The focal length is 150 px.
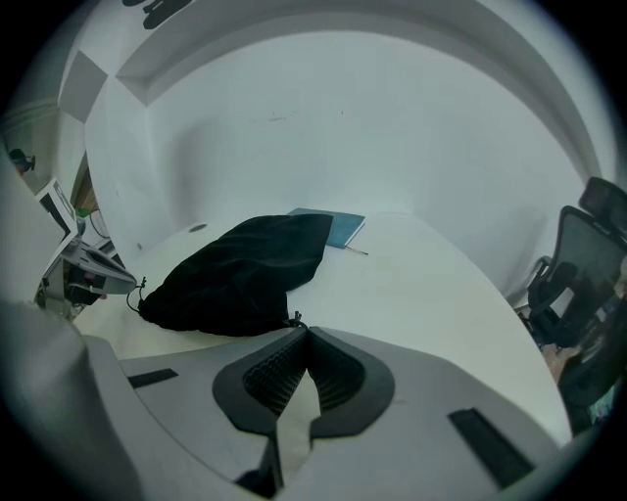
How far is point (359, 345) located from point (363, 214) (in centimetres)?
37.4

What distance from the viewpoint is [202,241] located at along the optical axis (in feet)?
1.004

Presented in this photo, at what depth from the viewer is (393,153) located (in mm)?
318

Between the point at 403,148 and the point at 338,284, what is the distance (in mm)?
395

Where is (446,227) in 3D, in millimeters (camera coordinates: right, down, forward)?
(457, -90, 402)

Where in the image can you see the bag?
(241, 274)

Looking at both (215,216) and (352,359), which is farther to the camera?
(215,216)

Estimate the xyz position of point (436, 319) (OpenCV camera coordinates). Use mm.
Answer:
(134, 71, 125)

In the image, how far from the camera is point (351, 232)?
29.8 centimetres

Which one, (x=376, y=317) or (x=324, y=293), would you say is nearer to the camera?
(x=376, y=317)

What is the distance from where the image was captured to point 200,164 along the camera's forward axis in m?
0.379

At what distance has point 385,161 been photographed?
33.4 cm

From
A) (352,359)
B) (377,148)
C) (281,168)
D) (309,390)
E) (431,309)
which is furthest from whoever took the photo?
(281,168)

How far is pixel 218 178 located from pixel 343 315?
523mm

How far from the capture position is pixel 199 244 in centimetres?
29.5

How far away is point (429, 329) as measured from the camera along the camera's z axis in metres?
0.119

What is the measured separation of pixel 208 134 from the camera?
323mm

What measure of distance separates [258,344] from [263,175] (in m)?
0.440
